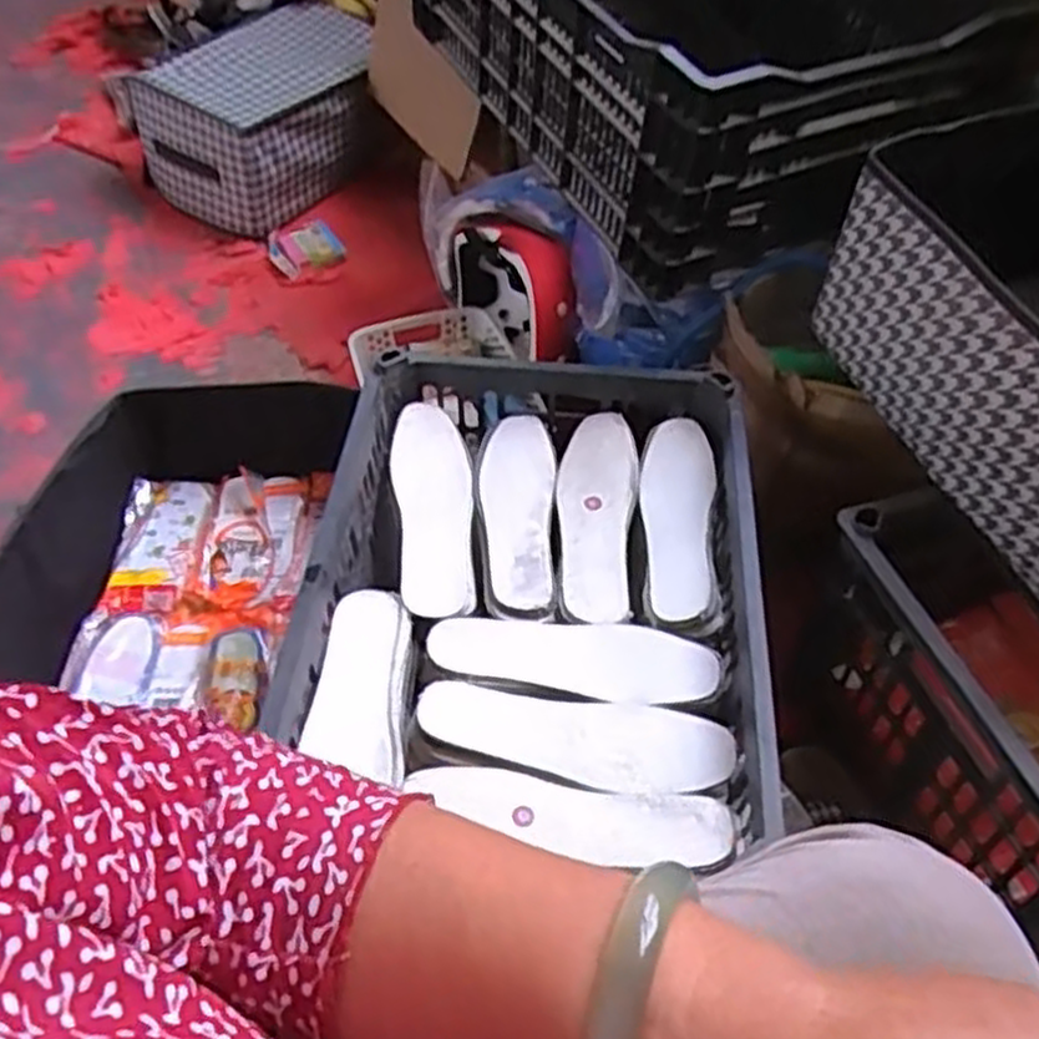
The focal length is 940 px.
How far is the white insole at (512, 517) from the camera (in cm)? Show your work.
Edges: (516, 415), (516, 616)
True size ≈ 17.9 cm
Apparent size = 616 − 415 = 201 px
Distance = focal length × true size / apparent size = 940 × 17.9 / 201 = 83.7 cm
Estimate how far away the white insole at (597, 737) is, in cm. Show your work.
Edges: (415, 719), (738, 761)
True size ≈ 23.6 cm
Apparent size = √((738 − 415)² + (761 − 719)²) = 326 px
Distance = focal length × true size / apparent size = 940 × 23.6 / 326 = 68.0 cm
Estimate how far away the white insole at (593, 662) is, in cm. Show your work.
Edges: (427, 649), (723, 670)
True size ≈ 23.1 cm
Apparent size = √((723 − 427)² + (670 − 649)²) = 297 px
Distance = focal length × true size / apparent size = 940 × 23.1 / 297 = 73.1 cm
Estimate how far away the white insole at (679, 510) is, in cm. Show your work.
Edges: (676, 417), (681, 628)
True size ≈ 18.4 cm
Apparent size = √((681 − 676)² + (628 − 417)²) = 211 px
Distance = focal length × true size / apparent size = 940 × 18.4 / 211 = 82.0 cm
